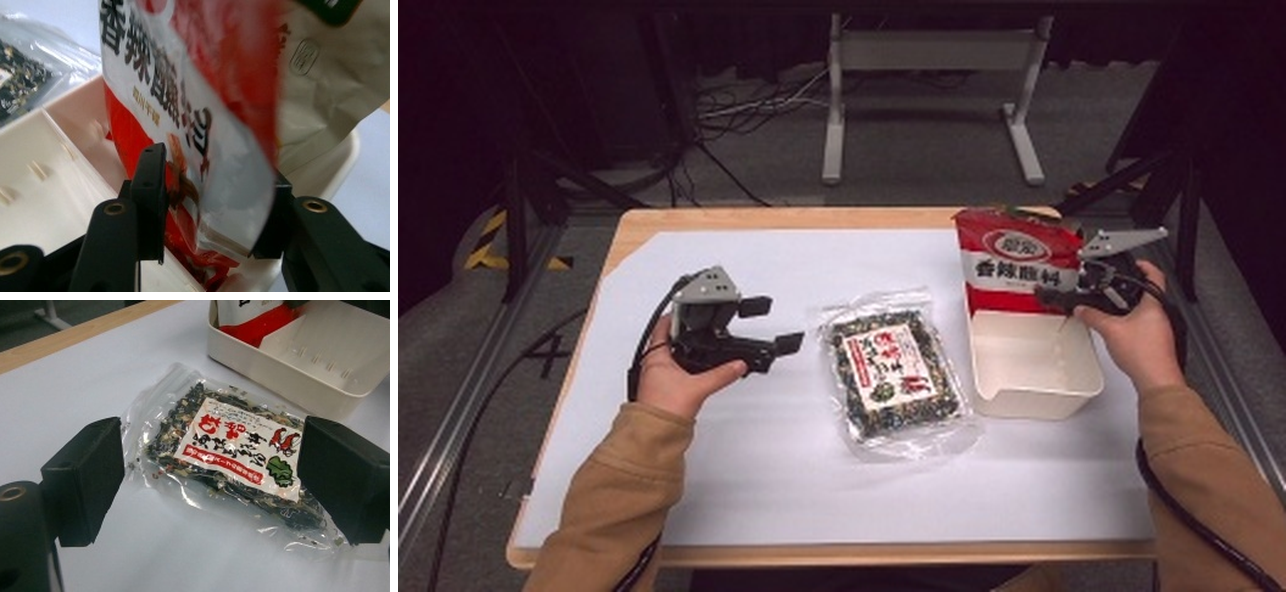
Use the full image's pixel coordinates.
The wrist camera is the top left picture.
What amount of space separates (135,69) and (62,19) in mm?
215

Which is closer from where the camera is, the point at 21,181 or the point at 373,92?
the point at 373,92

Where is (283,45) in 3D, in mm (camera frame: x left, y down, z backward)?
(-37, -43, -116)

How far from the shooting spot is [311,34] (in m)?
0.10

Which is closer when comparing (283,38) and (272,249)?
(272,249)

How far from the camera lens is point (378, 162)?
22.9cm

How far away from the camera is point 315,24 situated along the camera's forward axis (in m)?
0.10

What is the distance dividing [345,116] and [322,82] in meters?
0.02

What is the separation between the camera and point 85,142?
0.19 m

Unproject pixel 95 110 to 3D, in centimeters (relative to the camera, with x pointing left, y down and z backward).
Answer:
(7.1, -2.6, -18.3)

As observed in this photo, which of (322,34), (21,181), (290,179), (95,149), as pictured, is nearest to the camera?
(322,34)

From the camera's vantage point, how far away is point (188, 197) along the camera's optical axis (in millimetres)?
79

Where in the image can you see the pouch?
(192,92)

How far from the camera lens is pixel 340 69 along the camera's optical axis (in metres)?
0.10

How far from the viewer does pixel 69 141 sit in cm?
16.6

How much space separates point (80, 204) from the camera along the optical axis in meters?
0.17

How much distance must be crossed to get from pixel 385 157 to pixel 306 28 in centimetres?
18.2

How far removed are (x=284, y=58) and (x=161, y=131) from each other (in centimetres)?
6.6
